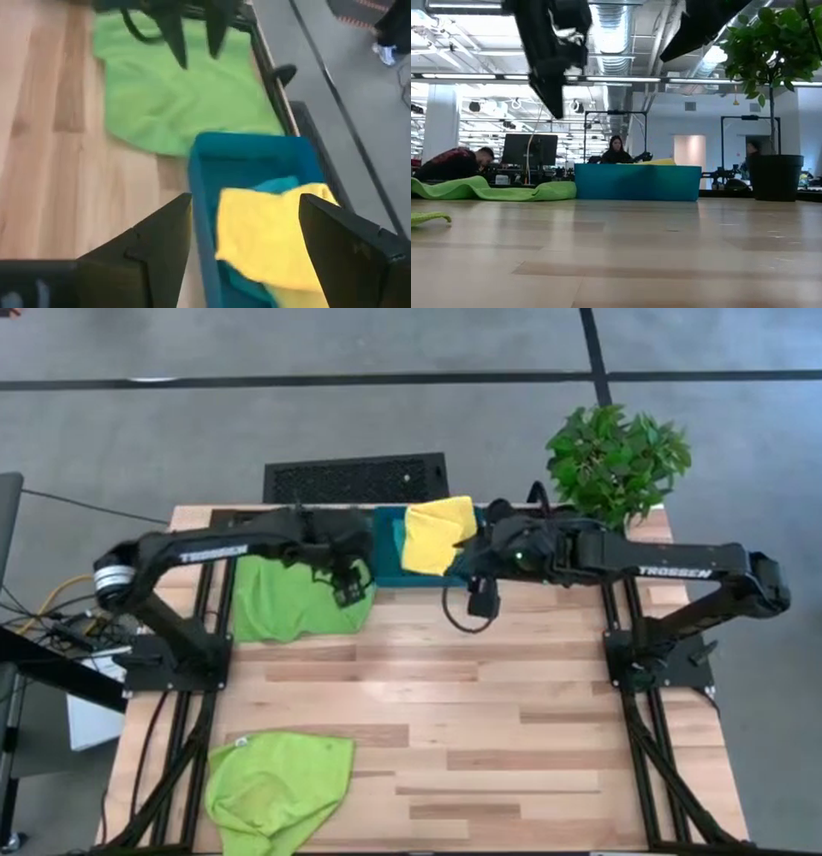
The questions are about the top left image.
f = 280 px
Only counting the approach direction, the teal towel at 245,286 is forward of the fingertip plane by 16.4 centimeters.
